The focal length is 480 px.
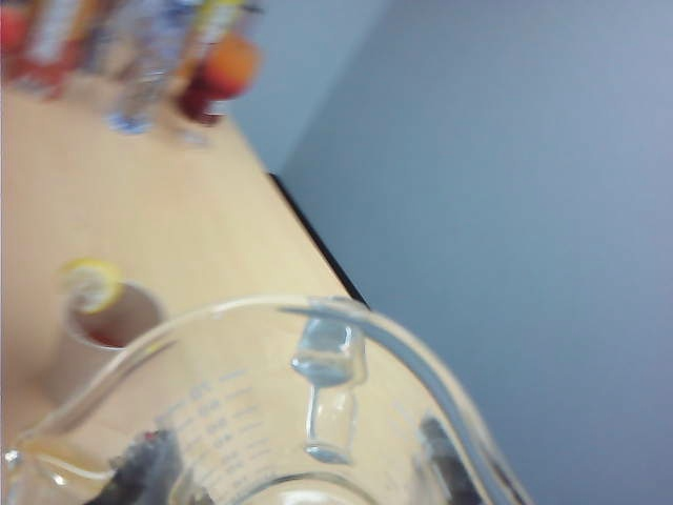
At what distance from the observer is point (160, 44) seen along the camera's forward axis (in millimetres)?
741

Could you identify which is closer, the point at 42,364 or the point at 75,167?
the point at 42,364

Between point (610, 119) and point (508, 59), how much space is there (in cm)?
47.6

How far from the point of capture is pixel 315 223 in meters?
2.448

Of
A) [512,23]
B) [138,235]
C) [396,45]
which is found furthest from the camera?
[396,45]

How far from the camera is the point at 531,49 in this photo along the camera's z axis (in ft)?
5.671

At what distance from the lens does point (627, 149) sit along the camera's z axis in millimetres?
1445

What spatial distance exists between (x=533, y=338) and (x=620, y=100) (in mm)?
791

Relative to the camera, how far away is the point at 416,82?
2100mm

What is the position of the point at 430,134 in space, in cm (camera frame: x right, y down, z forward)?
(36.7, -48.7, 199.8)

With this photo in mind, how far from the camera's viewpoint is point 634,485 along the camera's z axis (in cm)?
133.8

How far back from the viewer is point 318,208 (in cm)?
246.0

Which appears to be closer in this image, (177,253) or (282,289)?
(177,253)

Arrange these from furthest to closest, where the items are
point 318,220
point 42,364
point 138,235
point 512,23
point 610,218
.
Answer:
point 318,220 > point 512,23 > point 610,218 > point 138,235 > point 42,364

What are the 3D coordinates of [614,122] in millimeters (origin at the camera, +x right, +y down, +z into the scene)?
(839, -396, 1483)

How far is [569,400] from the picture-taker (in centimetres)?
148.3

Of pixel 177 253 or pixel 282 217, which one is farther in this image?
pixel 282 217

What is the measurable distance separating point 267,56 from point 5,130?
69.35 inches

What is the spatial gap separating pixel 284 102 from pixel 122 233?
1992mm

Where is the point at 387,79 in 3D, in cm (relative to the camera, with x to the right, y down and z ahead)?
(20.9, -79.9, 223.4)

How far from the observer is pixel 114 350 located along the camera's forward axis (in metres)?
0.346

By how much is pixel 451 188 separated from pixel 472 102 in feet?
1.129

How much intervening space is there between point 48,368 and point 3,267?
12.2cm
